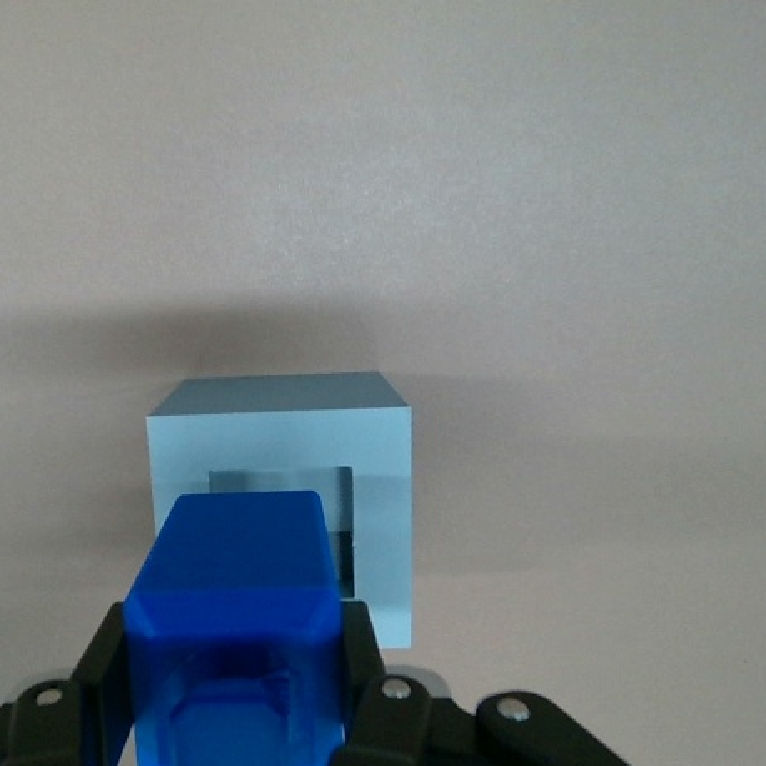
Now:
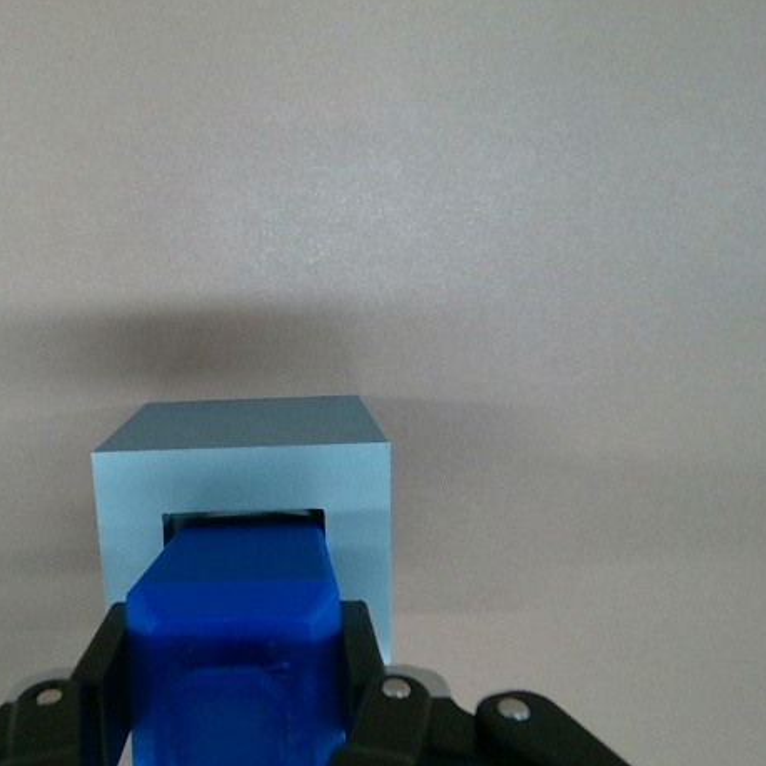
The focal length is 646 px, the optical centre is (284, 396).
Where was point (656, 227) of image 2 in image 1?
[655, 217]
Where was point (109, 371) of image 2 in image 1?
[151, 349]
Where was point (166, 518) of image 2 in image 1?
[211, 474]
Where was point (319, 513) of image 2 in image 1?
[348, 471]
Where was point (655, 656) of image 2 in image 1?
[652, 615]
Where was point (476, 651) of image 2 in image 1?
[487, 610]
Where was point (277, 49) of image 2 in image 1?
[307, 54]
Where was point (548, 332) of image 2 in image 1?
[554, 314]
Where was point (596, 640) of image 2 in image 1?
[598, 599]
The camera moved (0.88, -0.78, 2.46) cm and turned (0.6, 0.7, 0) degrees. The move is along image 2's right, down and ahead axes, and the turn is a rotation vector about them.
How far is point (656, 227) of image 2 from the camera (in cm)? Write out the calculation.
Match in image 1: (655, 217)
Lens distortion: small
With the camera's turn undone = (655, 217) rotated by (-0.6, -0.7, 0) degrees = (644, 225)
Parallax in x = 644 − 656 = -12 px
Pixels from centre = 644 − 284 = 360 px
Depth = (focal length × move right − pixels from centre × move ahead) ÷ parallax = (646 × 0.88 − 360 × 2.46) ÷ (-12) = (568.48 − 885.6) ÷ (-12) = -317.12 ÷ (-12) = 26.4 cm
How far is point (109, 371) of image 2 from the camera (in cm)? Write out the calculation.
Match in image 1: (151, 349)
Lens distortion: small
With the camera's turn undone = (151, 349) rotated by (-0.6, -0.7, 0) degrees = (143, 356)
Parallax in x = 143 − 109 = 34 px
Pixels from centre = 143 − 284 = -141 px
Depth = (focal length × move right − pixels from centre × move ahead) ÷ parallax = (646 × 0.88 − (-141) × 2.46) ÷ 34 = (568.48 − (-346.86)) ÷ 34 = 915.34 ÷ 34 = 26.9 cm
